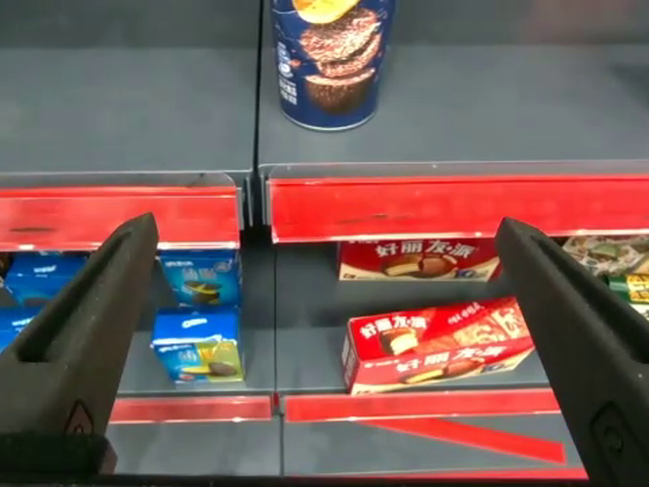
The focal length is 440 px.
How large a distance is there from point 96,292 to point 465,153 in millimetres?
239

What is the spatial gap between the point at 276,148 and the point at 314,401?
1.266 feet

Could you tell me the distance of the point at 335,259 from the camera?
663mm

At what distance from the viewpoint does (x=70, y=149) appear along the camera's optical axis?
26.3 centimetres

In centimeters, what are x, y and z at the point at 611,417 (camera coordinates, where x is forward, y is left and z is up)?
(8.2, -5.1, -3.1)

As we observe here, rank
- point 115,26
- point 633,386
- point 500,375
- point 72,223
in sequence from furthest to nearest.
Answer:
point 500,375 > point 115,26 > point 72,223 > point 633,386

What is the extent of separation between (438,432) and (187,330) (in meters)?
0.411

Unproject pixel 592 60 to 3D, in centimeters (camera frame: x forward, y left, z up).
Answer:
(33.7, -19.7, 13.6)

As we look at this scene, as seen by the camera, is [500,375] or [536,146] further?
[500,375]

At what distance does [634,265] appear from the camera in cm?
59.6

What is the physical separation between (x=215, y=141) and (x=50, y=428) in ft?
0.746

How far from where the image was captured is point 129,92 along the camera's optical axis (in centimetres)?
29.6

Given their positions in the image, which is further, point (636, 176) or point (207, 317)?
point (207, 317)

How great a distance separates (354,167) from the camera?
0.269 meters

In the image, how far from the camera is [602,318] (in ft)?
0.303

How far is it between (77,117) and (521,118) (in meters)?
0.291

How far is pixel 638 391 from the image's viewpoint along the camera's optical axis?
76 mm

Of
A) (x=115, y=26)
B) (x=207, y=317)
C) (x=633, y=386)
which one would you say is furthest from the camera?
(x=207, y=317)

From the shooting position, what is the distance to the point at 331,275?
647mm

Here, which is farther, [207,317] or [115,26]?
[207,317]

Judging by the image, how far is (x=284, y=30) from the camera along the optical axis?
0.782 feet

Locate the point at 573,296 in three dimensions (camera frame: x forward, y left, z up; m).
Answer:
(0.096, -0.052, -0.011)

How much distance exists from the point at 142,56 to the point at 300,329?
39.0cm
